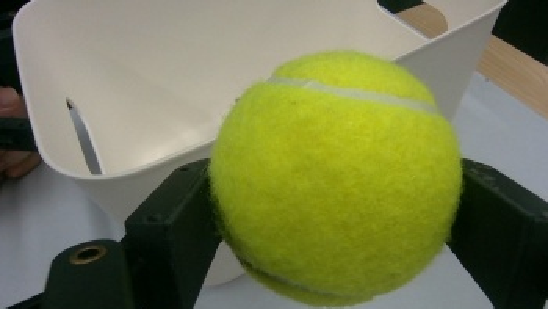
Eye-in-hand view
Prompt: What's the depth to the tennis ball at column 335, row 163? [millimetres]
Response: 71 mm

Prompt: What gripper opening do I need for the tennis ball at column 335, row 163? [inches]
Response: 2.4 in

